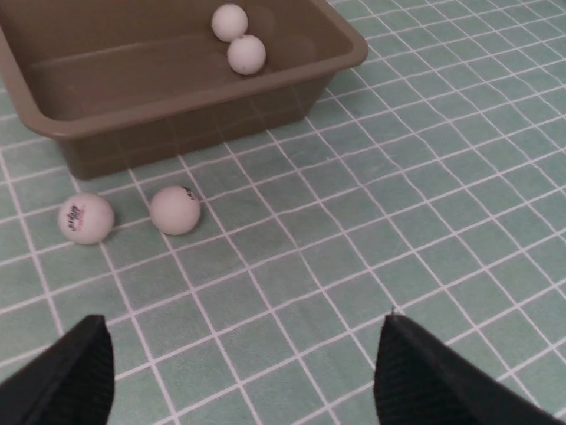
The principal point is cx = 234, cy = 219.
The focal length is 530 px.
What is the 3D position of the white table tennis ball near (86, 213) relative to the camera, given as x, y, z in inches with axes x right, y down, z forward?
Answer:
(-4.2, -0.2, 15.2)
